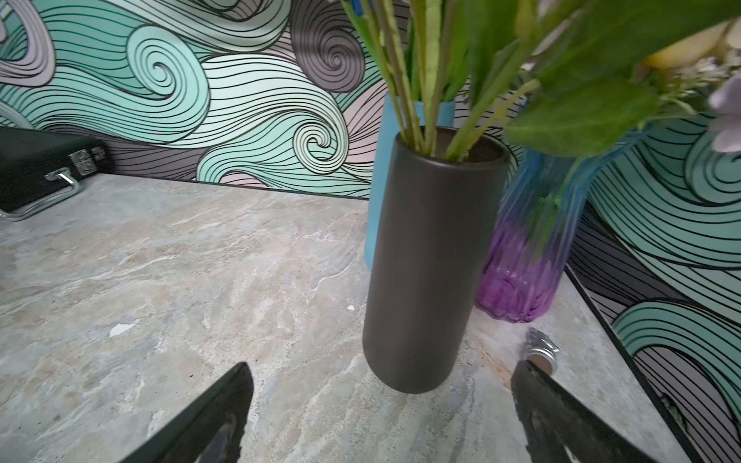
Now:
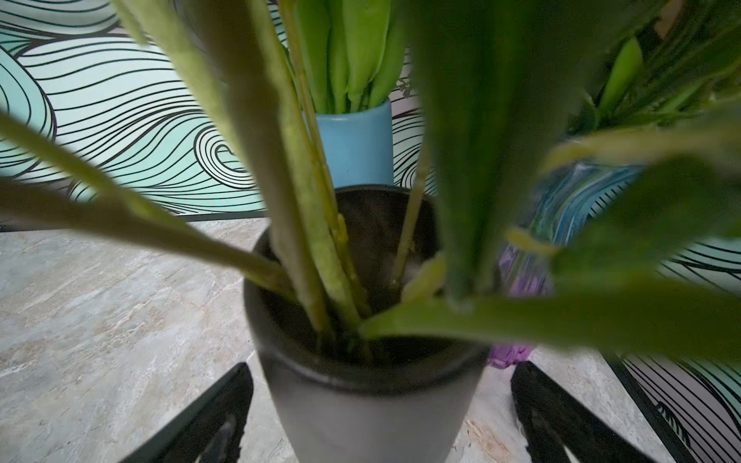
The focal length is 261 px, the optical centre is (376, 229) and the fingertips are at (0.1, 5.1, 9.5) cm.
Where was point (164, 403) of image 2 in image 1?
[262, 294]
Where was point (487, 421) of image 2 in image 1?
[499, 355]
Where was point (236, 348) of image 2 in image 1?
[311, 273]
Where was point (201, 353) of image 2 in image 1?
[287, 272]
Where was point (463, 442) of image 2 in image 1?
[477, 362]
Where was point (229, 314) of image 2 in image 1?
[307, 252]
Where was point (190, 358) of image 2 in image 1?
[279, 273]
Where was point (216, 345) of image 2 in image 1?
[297, 269]
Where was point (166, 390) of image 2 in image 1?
[264, 288]
